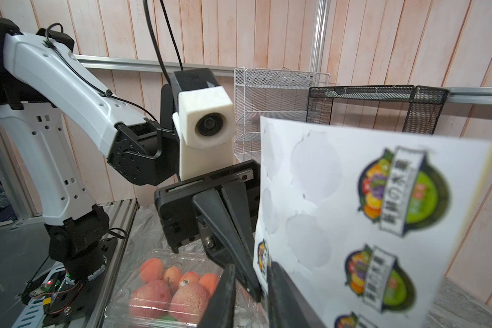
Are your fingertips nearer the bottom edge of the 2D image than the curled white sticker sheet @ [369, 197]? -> Yes.
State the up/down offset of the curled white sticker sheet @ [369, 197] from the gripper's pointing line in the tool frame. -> 55 mm up.
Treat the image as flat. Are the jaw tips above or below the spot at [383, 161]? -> Below.
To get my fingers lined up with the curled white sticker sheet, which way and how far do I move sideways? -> 34 mm to the right.
